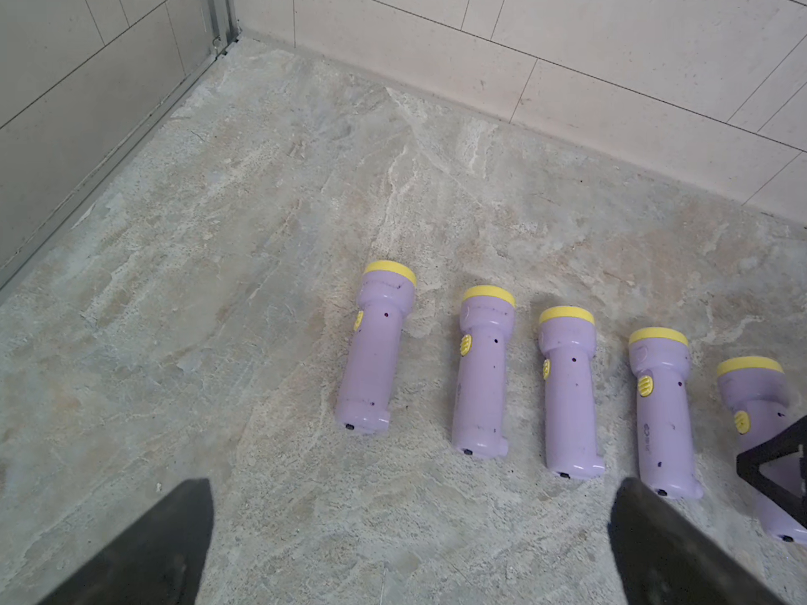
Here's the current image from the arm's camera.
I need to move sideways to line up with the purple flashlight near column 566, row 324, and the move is 12.6 cm to the right.
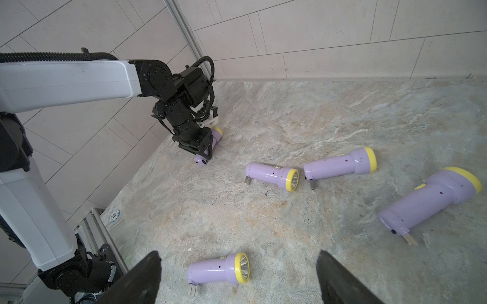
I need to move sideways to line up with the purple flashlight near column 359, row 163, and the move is 22.5 cm to the right.
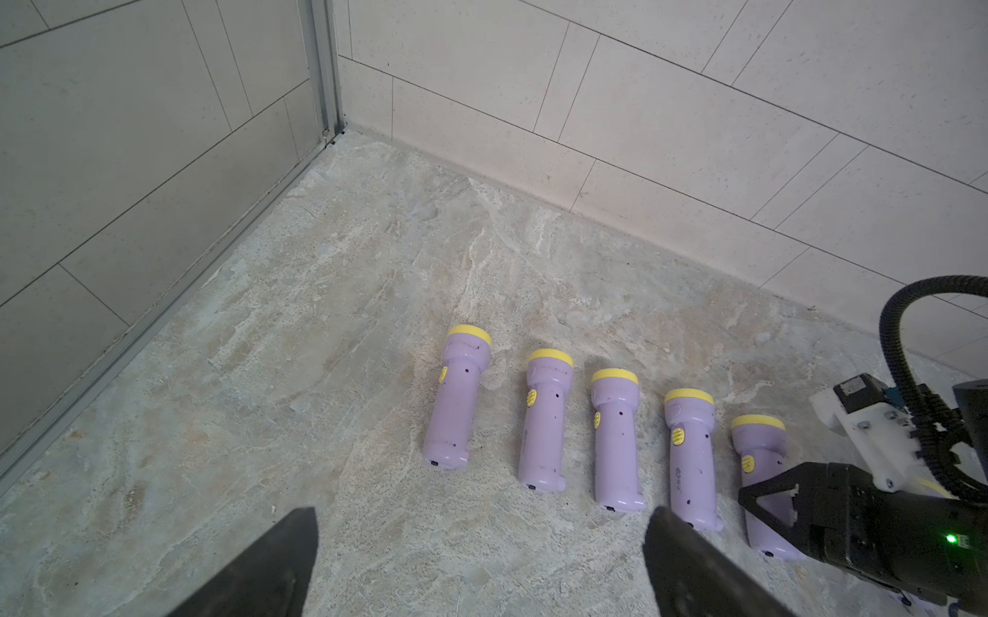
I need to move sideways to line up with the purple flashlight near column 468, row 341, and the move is 1.1 cm to the left.
